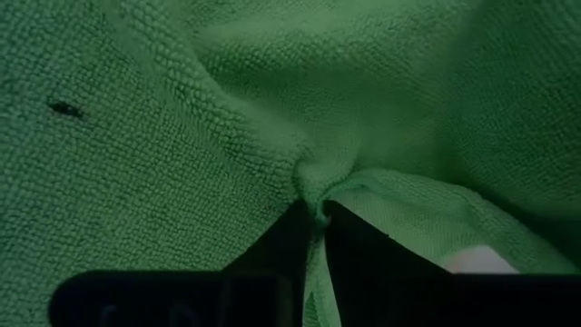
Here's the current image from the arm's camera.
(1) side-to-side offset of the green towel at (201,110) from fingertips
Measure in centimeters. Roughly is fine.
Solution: left 4 centimeters
